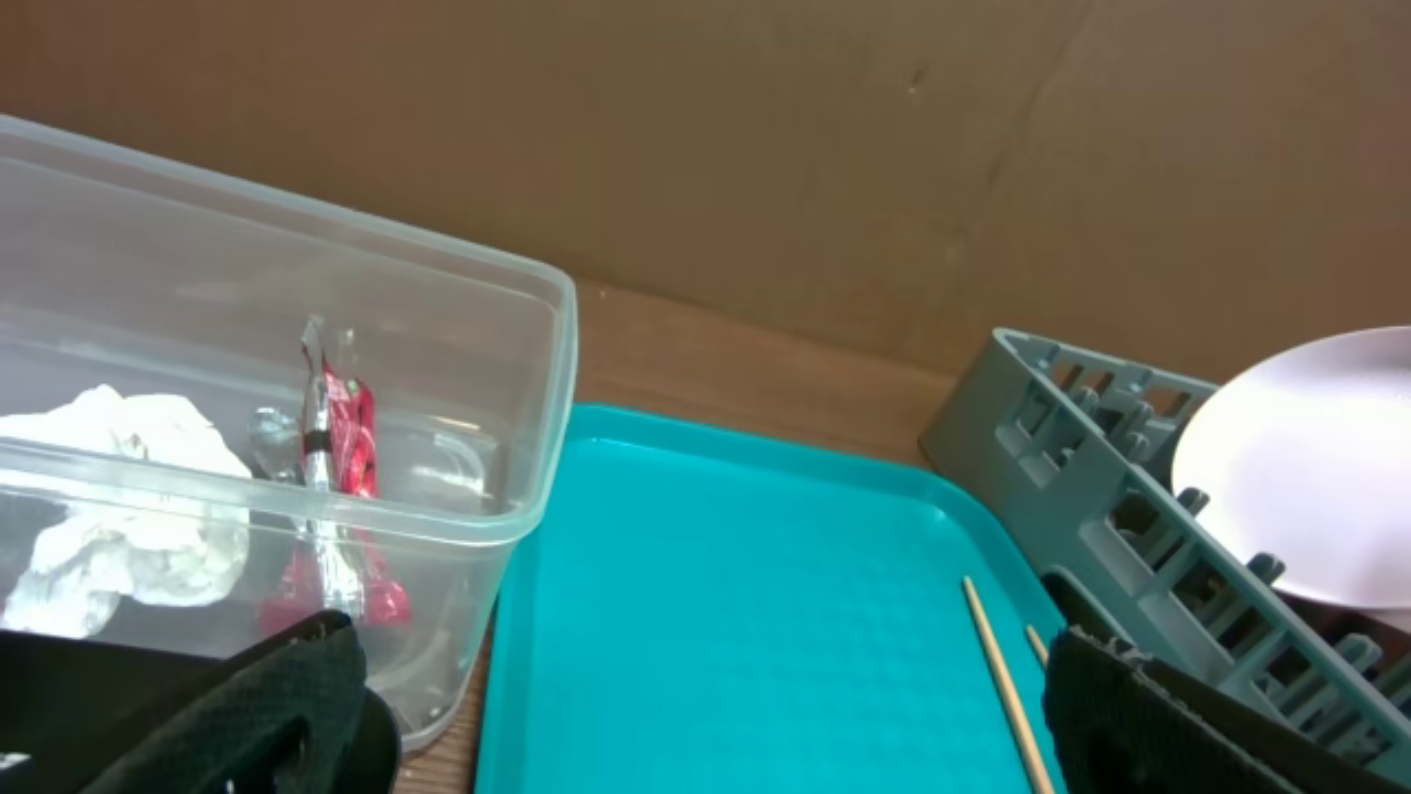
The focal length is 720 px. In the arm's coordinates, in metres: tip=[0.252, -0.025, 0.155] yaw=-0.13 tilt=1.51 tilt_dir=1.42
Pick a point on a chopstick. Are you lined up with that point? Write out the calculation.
Chopstick: at (1010, 702)
Where the gripper would land, going straight down: below the image
Error right in the image ≈ 0.211 m
Error up in the image ≈ 0.157 m
Image right, in the arm's axes = (cos(yaw), sin(yaw)) = (cos(-0.13), sin(-0.13)) = (0.992, -0.130)
Image up, in the arm's axes = (-sin(yaw), cos(yaw)) = (0.130, 0.992)
Move = error right · image right + error up · image up = 0.211 · (0.992, -0.130) + 0.157 · (0.130, 0.992) = (0.230, 0.128) m
Goal = tip + move = (0.252, -0.025) + (0.230, 0.128) = (0.482, 0.103) m
Distance to move = √(0.230² + 0.128²) = 0.263 m
Lined up (within 0.02 m)? 0.263 ≥ 0.02, so no
